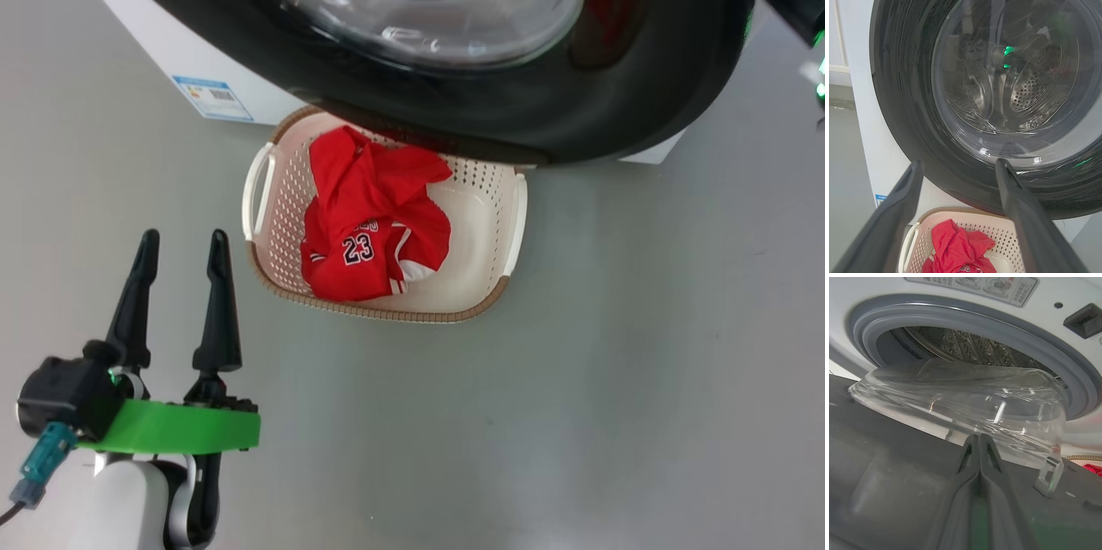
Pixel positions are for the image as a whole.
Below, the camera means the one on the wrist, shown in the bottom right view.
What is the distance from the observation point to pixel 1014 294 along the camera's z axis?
0.400 feet

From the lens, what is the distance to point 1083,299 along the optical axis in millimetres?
109

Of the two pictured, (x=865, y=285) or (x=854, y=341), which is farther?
(x=854, y=341)

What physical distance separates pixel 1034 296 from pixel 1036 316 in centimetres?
1.9

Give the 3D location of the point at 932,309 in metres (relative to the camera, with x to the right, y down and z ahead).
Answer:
(-0.024, -0.077, 0.154)

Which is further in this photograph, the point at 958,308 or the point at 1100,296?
the point at 958,308

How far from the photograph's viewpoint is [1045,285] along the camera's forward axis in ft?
0.356

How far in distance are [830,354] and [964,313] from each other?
27.2 cm

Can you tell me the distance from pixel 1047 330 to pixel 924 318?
94 millimetres

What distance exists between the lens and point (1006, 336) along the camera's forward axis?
159 mm

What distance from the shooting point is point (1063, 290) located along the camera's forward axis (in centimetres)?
10.8

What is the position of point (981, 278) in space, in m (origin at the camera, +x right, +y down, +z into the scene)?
(0.009, -0.077, 0.117)

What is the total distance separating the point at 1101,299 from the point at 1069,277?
0.023 metres

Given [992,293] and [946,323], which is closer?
[992,293]

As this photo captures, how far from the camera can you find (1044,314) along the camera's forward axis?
13.2 centimetres

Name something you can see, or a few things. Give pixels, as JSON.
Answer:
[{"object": "glass bowl", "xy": [977, 398]}]

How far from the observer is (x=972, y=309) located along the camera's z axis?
148mm

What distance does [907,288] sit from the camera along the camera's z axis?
143 mm
